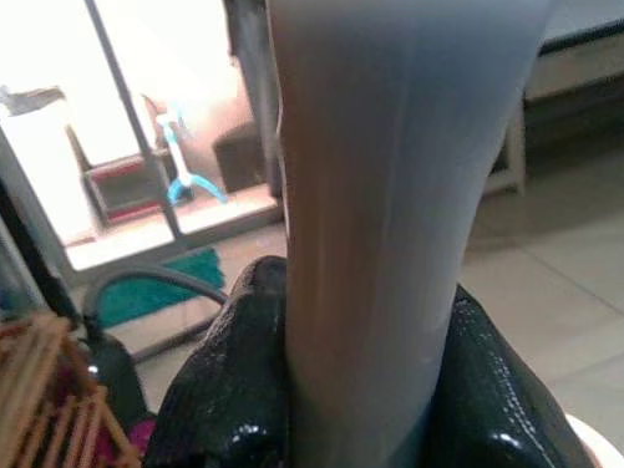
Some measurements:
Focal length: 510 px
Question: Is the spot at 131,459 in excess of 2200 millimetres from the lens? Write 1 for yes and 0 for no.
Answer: 0

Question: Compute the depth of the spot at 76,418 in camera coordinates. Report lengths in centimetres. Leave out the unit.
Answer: 91.1

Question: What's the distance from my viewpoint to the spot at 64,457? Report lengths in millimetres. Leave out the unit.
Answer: 869

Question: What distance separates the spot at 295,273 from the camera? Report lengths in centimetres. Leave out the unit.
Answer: 6.2

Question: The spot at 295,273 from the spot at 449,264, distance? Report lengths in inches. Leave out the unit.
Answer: 0.7

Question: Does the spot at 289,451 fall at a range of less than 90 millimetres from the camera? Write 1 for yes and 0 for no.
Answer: 1

